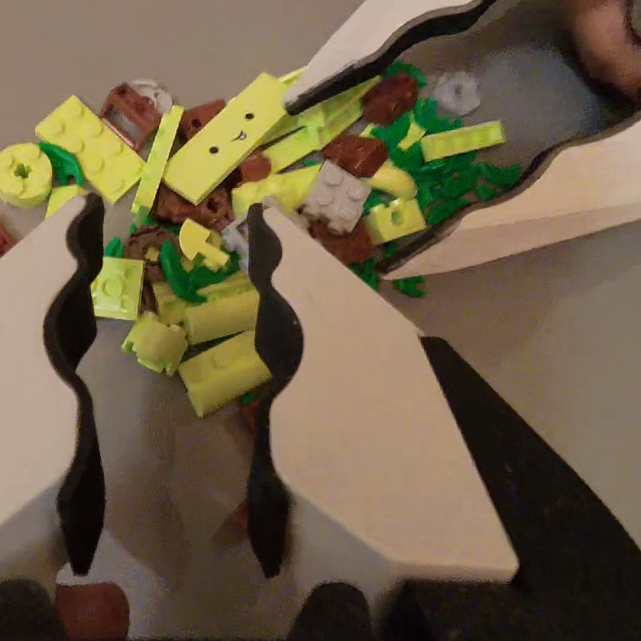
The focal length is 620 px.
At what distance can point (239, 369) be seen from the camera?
0.168 meters

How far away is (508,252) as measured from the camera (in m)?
0.164

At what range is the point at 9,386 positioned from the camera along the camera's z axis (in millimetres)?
78

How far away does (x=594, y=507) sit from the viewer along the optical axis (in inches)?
3.15

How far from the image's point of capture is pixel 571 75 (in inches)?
9.66

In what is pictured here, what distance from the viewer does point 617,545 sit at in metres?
0.076

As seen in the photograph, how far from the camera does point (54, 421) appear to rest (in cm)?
7.5
